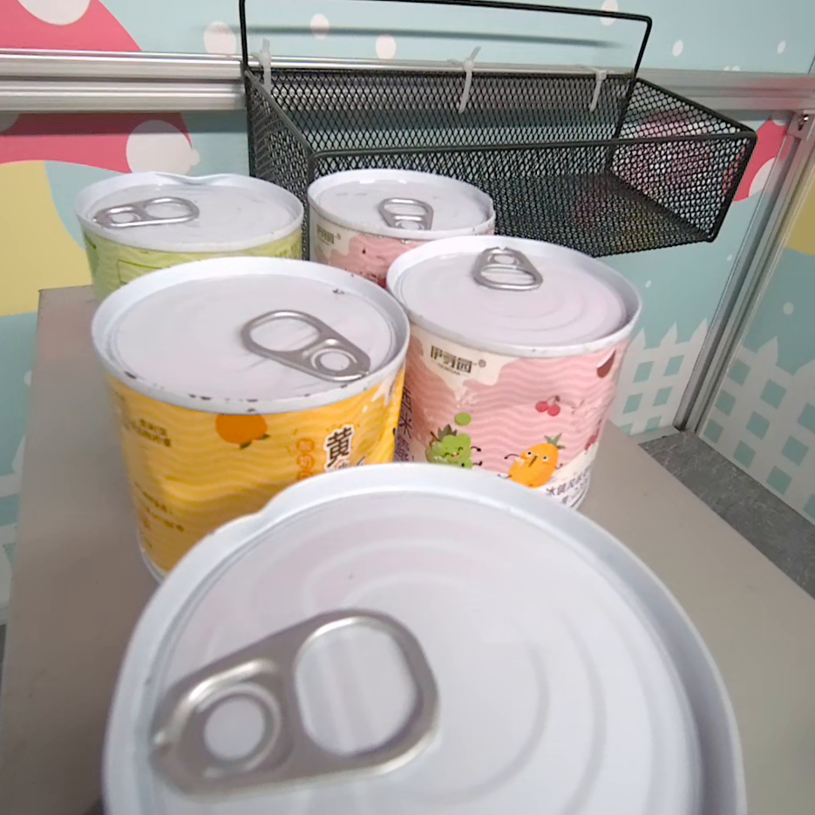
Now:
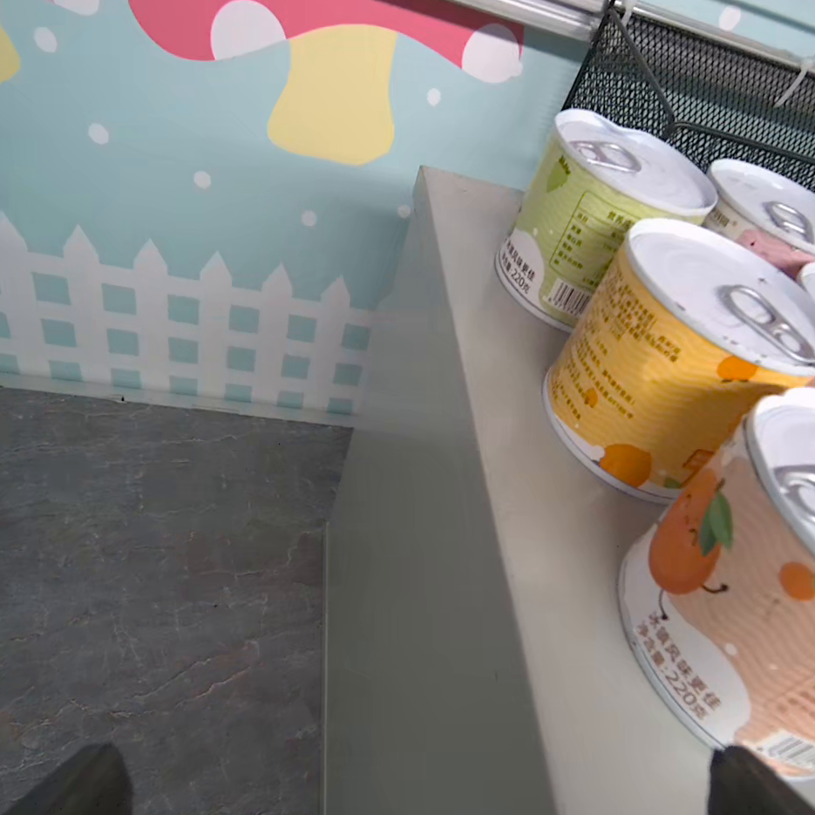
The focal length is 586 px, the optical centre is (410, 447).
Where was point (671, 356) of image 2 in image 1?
[163, 440]
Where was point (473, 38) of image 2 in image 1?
[131, 141]
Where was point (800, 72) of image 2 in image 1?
[466, 74]
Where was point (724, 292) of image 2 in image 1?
[248, 328]
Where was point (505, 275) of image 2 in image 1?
hidden
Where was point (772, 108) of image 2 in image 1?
[458, 114]
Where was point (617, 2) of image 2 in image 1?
[250, 63]
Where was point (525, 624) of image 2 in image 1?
out of view
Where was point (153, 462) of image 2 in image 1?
out of view
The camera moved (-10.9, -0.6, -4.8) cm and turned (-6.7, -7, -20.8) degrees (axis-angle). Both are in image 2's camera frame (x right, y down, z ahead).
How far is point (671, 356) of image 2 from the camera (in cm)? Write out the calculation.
In image 1: (163, 440)
Lens distortion: small
With the camera's turn undone = (163, 440) rotated by (6.7, 7, 20.8) degrees = (269, 301)
Shift in x = 269 - 671 = -402 px
Pixels from centre = 269 - 410 = -141 px
Depth = (focal length * move right - pixels from centre * move ahead) / shift = (586 * (-10.9) - (-141) * (-4.8)) / (-402) = (-6387.4 - 676.8) / (-402) = -7064.2 / (-402) = 17.6 cm
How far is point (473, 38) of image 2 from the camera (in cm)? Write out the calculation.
In image 1: (131, 141)
Lens distortion: small, but non-square pixels can throw off triangulation
Depth: about 46.7 cm
